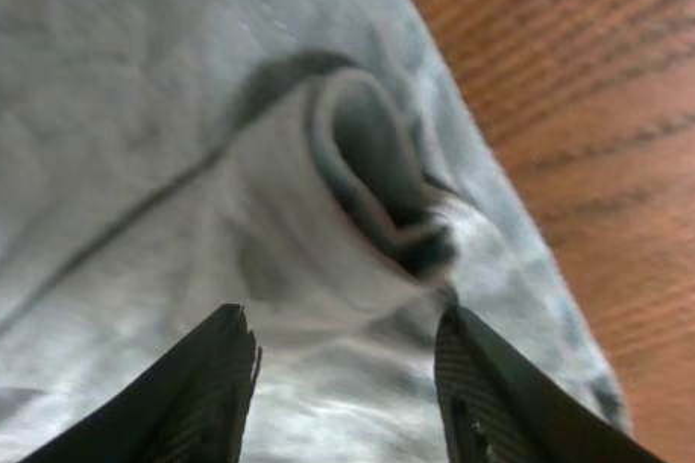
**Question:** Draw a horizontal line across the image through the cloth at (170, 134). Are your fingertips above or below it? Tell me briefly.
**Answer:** The fingertips appear below the cloth at (170, 134) in the image.

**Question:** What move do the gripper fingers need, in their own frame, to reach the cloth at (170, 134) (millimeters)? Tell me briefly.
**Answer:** Roughly 35 mm to the left, 45 mm up and 27 mm forward.

